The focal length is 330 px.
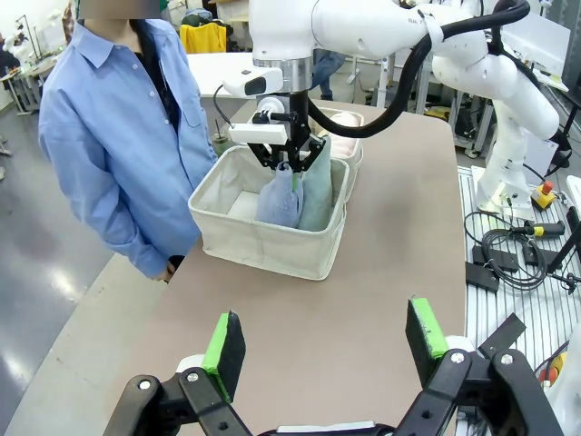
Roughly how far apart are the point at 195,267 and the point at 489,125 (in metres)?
2.485

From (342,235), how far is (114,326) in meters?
1.400

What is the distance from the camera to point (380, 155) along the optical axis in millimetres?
919

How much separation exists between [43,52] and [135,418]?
5.398m

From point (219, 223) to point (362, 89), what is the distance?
11.031ft

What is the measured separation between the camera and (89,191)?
647mm

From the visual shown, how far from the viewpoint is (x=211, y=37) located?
10.823ft

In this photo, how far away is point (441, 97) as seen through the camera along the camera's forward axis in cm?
268.8

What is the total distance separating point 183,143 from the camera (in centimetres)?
81.6

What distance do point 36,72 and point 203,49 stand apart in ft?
7.571

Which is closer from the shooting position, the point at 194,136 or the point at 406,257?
the point at 406,257

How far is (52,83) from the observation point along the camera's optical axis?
50.0 cm

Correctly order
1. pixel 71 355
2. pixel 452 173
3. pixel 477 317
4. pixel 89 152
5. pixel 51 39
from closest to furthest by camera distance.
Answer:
pixel 89 152
pixel 477 317
pixel 452 173
pixel 71 355
pixel 51 39

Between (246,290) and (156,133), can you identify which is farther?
(156,133)

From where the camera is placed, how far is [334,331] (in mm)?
565

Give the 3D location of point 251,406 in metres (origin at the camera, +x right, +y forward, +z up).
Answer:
(-0.062, 0.476, -0.302)

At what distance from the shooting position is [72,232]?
201.0cm

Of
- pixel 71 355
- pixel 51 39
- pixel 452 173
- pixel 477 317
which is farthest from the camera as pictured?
pixel 51 39

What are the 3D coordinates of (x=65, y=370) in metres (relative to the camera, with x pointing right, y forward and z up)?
(-1.160, 1.305, -0.773)

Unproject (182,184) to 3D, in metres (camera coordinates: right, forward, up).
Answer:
(-0.274, 0.816, 0.094)

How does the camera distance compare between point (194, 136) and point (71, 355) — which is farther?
point (71, 355)

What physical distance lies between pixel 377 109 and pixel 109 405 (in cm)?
118.7

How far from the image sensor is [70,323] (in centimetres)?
150.0
